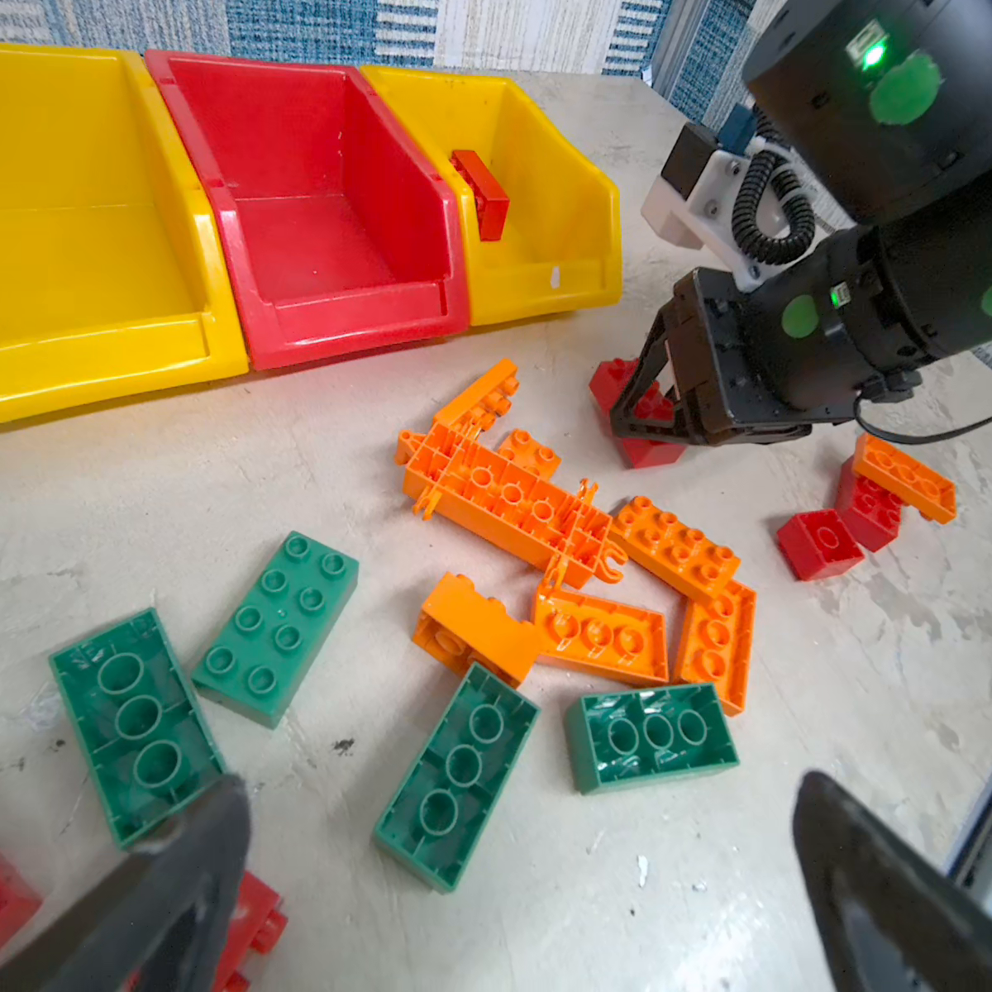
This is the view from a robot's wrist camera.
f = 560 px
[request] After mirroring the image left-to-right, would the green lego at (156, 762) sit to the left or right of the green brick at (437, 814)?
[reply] Right
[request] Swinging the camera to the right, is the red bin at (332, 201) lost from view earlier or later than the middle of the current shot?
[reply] Earlier
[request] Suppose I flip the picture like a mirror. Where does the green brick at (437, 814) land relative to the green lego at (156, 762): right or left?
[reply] Left
